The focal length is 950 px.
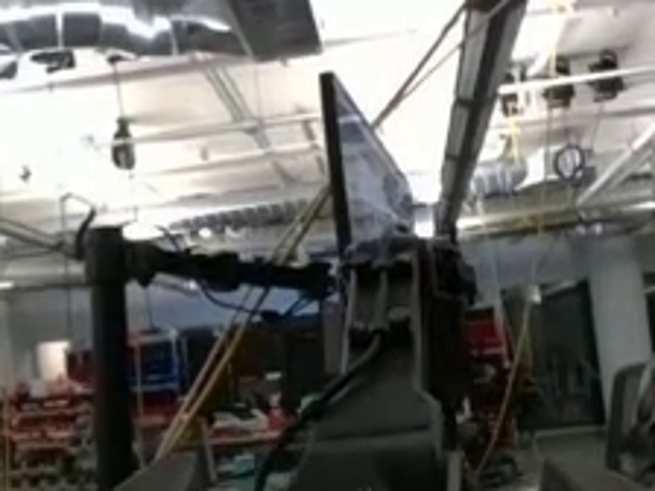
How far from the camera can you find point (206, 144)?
5.503 metres

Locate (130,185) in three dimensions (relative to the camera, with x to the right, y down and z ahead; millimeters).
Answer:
(-1146, -338, 5478)

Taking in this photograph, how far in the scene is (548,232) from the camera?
5.293m

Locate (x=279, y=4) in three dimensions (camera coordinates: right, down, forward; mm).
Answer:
(-184, -879, 3569)

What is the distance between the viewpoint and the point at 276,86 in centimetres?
505.3

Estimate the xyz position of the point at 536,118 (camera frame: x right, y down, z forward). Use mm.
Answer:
(1143, -689, 5361)

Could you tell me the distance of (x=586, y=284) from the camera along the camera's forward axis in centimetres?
523.2

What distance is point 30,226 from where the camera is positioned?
5384mm

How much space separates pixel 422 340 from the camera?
0.417 metres

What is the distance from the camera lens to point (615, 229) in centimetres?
532.3

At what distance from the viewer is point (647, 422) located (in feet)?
9.219

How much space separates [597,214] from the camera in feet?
17.479
